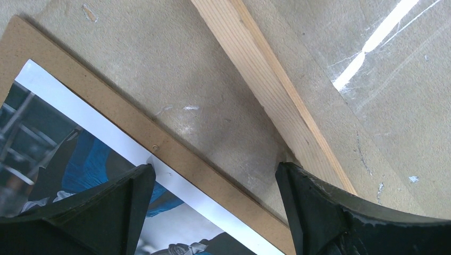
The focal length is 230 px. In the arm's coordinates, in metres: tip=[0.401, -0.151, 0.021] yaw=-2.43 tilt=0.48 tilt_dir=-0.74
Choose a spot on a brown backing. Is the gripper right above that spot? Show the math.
Brown backing: at (25, 44)
Spot straight below the gripper: (217, 164)
Offset right in the picture ≈ -0.105 m
Offset up in the picture ≈ 0.075 m
Picture right, in the arm's axes = (cos(yaw), sin(yaw)) = (cos(-2.43), sin(-2.43)) = (-0.757, -0.653)
Picture up, in the arm's axes = (-sin(yaw), cos(yaw)) = (0.653, -0.757)
Move = offset right * picture right + offset up * picture up = -0.105 * (-0.757, -0.653) + 0.075 * (0.653, -0.757) = (0.128, 0.012) m
Target = tip + move = (0.401, -0.151) + (0.128, 0.012) = (0.529, -0.139) m
Length of the move = sqrt(0.128^2 + 0.012^2) = 0.129 m
Lined up (within 0.02 m)? 0.129 >= 0.02, so no
